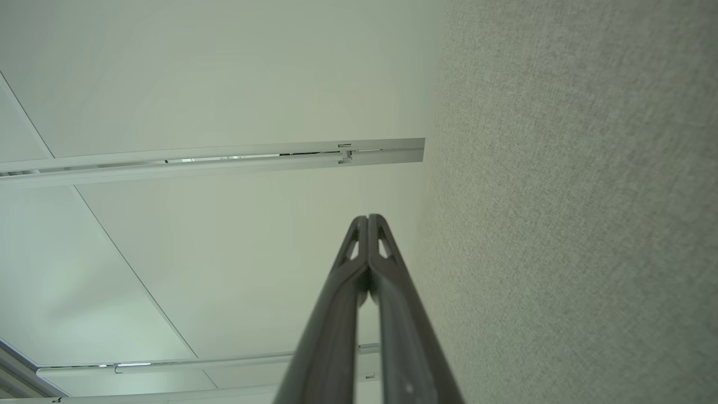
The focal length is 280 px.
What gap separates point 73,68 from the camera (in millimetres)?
593

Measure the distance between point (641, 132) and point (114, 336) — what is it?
60.97 inches

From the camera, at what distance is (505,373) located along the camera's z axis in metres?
0.219

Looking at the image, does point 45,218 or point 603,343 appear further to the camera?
point 45,218

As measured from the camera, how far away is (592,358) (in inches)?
5.53

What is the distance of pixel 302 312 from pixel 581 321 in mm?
1081

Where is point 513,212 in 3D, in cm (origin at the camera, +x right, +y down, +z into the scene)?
(11.1, 0.9, 19.6)

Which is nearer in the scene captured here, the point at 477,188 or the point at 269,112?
the point at 477,188

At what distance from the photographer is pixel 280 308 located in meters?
1.069

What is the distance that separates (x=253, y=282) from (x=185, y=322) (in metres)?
0.362

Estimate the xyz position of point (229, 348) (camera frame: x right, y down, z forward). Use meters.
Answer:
(-0.554, 0.640, 1.183)

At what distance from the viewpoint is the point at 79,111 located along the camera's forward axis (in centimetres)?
65.1

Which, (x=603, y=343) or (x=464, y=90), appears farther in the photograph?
(x=464, y=90)

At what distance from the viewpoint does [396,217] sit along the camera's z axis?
887mm

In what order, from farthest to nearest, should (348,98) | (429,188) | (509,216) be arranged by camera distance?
(348,98) → (429,188) → (509,216)

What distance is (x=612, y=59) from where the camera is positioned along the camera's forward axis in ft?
0.388

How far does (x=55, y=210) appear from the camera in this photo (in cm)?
73.2

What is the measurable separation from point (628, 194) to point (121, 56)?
0.854m

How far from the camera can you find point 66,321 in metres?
0.985

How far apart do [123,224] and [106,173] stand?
17.4cm

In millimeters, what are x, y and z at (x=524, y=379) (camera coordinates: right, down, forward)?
(121, 130, 196)

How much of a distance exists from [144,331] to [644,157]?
4.718 feet

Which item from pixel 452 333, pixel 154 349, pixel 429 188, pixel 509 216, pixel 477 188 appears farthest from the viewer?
pixel 154 349
